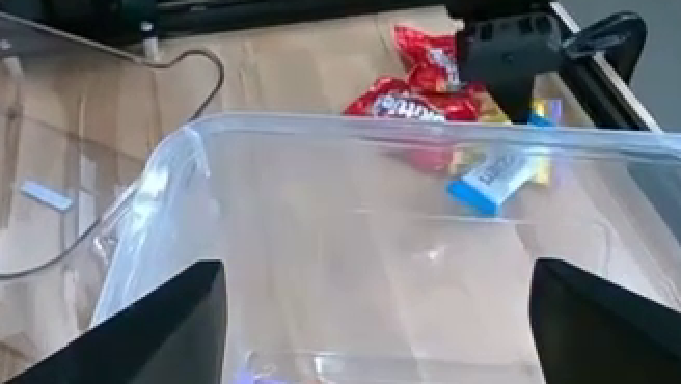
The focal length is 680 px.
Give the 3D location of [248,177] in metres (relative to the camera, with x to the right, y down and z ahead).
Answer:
(-0.039, -0.006, 0.283)

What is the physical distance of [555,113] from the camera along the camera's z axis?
49.4cm

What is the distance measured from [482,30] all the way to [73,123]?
0.296m

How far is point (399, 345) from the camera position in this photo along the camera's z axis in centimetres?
37.1

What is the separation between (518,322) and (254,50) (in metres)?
0.300

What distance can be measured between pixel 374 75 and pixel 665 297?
0.258 meters

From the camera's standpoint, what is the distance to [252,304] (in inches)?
15.19

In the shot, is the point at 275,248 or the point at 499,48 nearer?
the point at 499,48

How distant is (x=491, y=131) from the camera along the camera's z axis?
266 mm

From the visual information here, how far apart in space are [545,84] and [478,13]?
142mm

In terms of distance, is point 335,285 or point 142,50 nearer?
point 335,285

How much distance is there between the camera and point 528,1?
1.287 ft

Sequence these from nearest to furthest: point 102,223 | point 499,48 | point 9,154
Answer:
point 499,48 < point 102,223 < point 9,154

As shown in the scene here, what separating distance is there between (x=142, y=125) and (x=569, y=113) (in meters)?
0.313

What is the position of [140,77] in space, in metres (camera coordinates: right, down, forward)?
(-0.156, -0.089, 0.517)

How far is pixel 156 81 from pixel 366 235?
215 mm

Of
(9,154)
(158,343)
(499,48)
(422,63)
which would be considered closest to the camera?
(158,343)

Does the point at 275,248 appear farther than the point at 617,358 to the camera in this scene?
Yes

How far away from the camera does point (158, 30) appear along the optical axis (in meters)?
0.540

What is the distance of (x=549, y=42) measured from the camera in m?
0.372

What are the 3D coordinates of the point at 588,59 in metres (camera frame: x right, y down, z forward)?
(0.189, -0.102, 0.513)

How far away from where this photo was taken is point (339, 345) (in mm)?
370

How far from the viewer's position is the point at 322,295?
391mm
